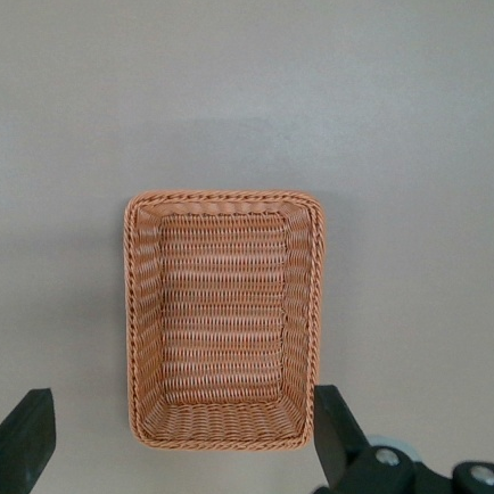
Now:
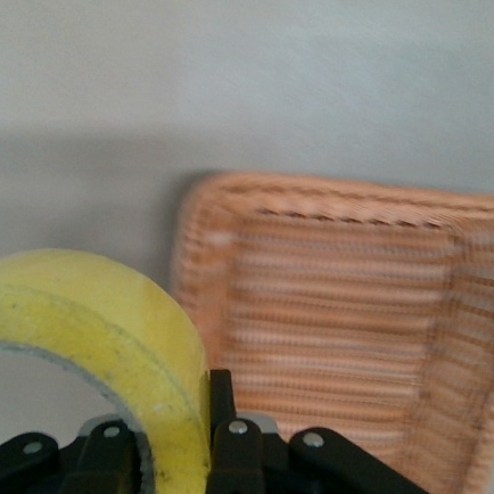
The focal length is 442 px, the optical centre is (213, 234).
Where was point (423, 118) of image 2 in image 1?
[256, 155]
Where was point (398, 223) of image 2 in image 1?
[251, 213]
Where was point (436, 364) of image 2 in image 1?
[288, 296]
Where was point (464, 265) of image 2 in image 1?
[292, 234]
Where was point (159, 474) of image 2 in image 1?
moved
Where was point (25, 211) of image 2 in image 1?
[46, 225]
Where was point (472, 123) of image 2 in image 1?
[283, 155]
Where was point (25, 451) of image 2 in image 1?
on the gripper
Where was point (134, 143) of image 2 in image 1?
[103, 183]
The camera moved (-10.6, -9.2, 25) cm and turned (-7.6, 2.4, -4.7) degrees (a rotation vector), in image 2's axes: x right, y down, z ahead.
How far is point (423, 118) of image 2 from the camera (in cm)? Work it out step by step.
Same point in image 1: (256, 155)
Lens distortion: small
Without the rotation = (256, 155) rotated by (7.6, -2.4, 4.7) degrees = (247, 96)
Disparity in x = 247 − 423 = -176 px
Pixels from centre = 247 − 213 = 34 px
Depth = (focal length × move right − pixels from centre × move ahead) ÷ disparity = (442 × (-10.6) − 34 × 25) ÷ (-176) = (-4685.2 − 850) ÷ (-176) = -5535.2 ÷ (-176) = 31.4 cm
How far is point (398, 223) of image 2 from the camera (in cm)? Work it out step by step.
Same point in image 1: (251, 213)
Lens distortion: small
Without the rotation = (251, 213) rotated by (7.6, -2.4, 4.7) degrees = (237, 156)
Disparity in x = 237 − 398 = -161 px
Pixels from centre = 237 − 213 = 24 px
Depth = (focal length × move right − pixels from centre × move ahead) ÷ disparity = (442 × (-10.6) − 24 × 25) ÷ (-161) = (-4685.2 − 600) ÷ (-161) = -5285.2 ÷ (-161) = 32.8 cm
